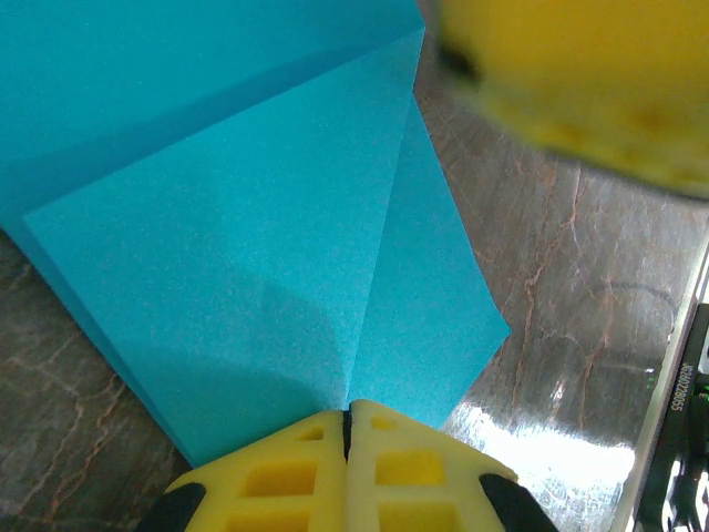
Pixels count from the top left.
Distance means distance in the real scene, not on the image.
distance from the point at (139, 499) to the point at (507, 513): 5.6 centimeters
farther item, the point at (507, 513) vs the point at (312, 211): The point at (312, 211)
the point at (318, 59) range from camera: 8.8 centimeters
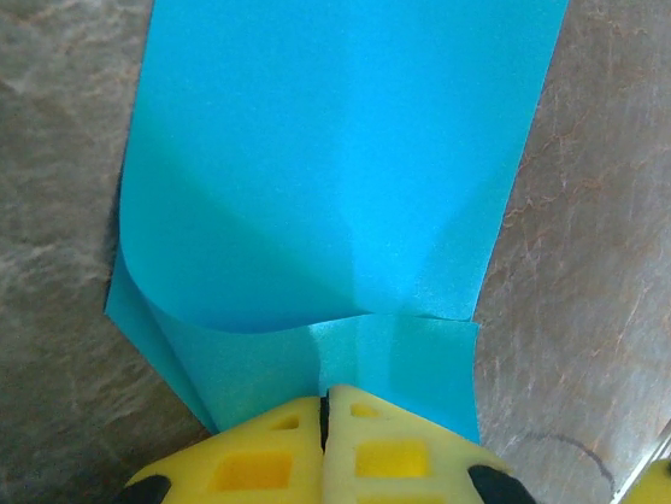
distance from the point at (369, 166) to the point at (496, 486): 5.6 centimeters
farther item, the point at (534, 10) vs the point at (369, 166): The point at (534, 10)
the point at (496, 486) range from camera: 5.9 centimeters
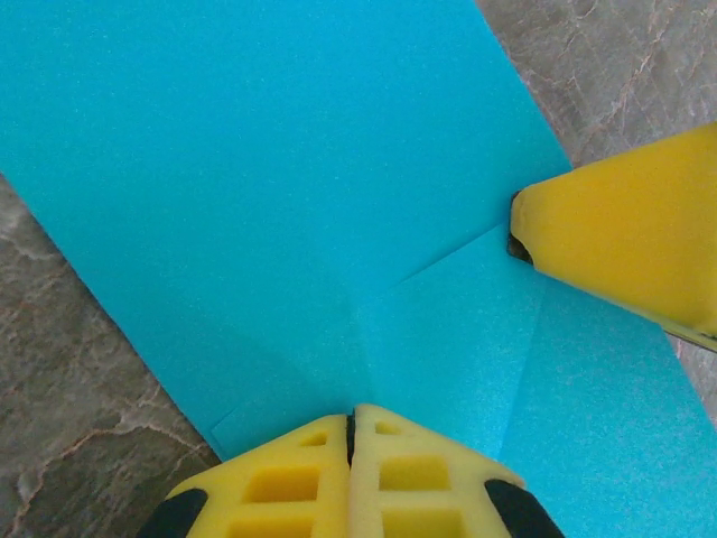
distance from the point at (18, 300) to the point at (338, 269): 5.4 centimeters
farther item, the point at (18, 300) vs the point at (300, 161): The point at (300, 161)
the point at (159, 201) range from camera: 7.5 centimeters
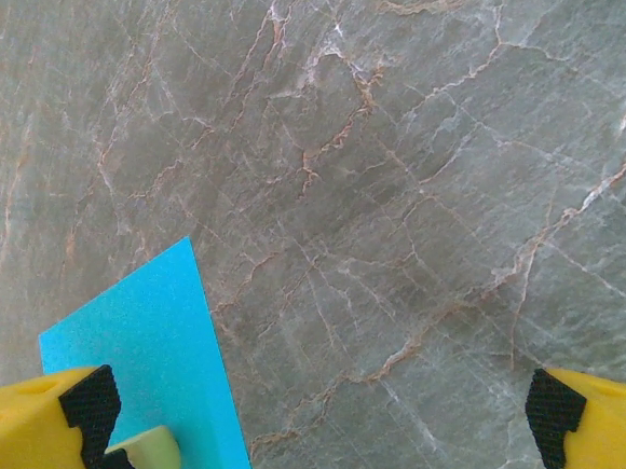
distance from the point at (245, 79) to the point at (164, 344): 12.7 centimeters
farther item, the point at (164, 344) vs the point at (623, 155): The point at (164, 344)
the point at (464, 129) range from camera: 11.2 centimeters
